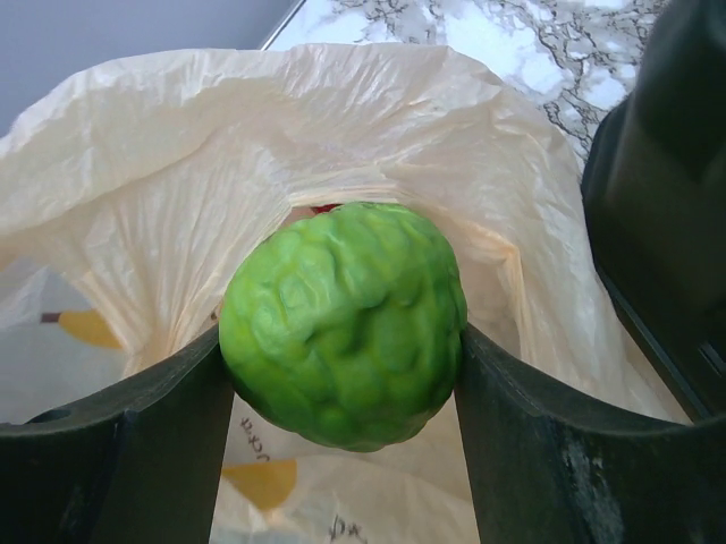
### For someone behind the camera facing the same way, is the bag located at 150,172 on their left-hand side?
yes

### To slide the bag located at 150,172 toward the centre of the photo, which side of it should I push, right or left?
left

